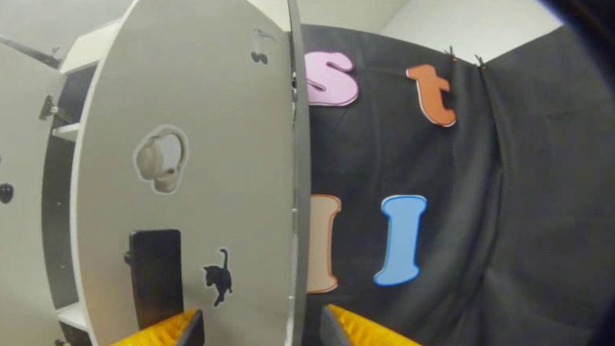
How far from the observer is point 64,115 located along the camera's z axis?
0.342 meters

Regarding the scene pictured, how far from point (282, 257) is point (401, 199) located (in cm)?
54.3

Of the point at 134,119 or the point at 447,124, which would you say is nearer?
the point at 134,119

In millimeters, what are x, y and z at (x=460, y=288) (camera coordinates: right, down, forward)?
(599, 444, 732)

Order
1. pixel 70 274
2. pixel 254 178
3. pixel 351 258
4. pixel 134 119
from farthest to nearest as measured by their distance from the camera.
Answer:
pixel 351 258 → pixel 70 274 → pixel 254 178 → pixel 134 119

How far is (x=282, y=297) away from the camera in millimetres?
293

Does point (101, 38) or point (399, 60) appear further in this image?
point (399, 60)

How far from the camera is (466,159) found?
0.790 meters

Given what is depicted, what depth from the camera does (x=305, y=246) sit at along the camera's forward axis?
1.073 ft

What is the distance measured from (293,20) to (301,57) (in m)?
0.109

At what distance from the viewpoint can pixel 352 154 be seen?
731 millimetres

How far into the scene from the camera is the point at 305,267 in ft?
1.060

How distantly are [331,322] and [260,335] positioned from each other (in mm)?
188

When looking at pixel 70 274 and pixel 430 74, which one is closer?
pixel 70 274

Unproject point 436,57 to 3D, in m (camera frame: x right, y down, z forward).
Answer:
(0.550, -0.548, 0.848)

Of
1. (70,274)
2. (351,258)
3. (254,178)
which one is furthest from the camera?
(351,258)

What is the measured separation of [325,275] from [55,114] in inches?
32.73

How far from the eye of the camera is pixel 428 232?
29.04 inches

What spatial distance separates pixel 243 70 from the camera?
0.825 feet

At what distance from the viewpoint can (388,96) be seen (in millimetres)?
773

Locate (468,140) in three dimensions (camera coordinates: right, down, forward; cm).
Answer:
(60.4, -15.6, 80.1)

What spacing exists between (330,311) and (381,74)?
84.2 centimetres

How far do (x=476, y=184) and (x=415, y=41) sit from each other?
128.1cm
